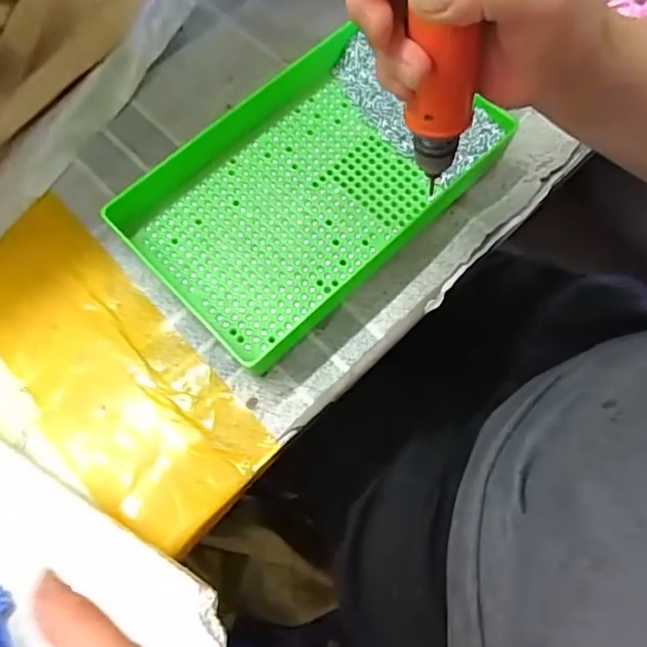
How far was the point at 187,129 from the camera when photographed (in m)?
0.43

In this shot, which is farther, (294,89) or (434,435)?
(434,435)

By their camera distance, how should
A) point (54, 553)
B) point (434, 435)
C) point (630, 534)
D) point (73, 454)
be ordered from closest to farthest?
point (630, 534)
point (54, 553)
point (73, 454)
point (434, 435)

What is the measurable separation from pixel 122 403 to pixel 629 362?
1.041 ft

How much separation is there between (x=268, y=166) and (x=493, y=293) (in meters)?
0.23

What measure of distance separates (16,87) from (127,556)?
1.068ft

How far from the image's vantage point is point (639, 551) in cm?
23.5

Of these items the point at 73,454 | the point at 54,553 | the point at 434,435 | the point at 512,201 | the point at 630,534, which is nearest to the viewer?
the point at 630,534

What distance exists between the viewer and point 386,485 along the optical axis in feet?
1.44

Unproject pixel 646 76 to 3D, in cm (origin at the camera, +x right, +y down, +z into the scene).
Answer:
(15.2, -11.6, 27.2)

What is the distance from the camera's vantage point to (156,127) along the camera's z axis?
1.418 feet

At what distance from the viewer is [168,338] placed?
1.235 ft

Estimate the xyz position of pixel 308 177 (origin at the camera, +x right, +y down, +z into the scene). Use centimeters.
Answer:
(-1.0, -10.2, 40.3)

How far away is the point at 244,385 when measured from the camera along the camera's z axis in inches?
14.31

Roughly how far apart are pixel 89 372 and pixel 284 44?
11.61 inches

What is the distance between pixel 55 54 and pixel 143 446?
285 millimetres

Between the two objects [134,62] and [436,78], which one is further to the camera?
[134,62]

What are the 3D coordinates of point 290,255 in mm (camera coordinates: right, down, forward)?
(-22, -45, 382)

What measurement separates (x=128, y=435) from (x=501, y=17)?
0.964 feet

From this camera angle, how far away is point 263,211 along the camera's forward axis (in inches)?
15.50

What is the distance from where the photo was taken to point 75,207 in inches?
16.16

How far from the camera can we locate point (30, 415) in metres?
0.36

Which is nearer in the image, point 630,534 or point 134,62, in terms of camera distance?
point 630,534
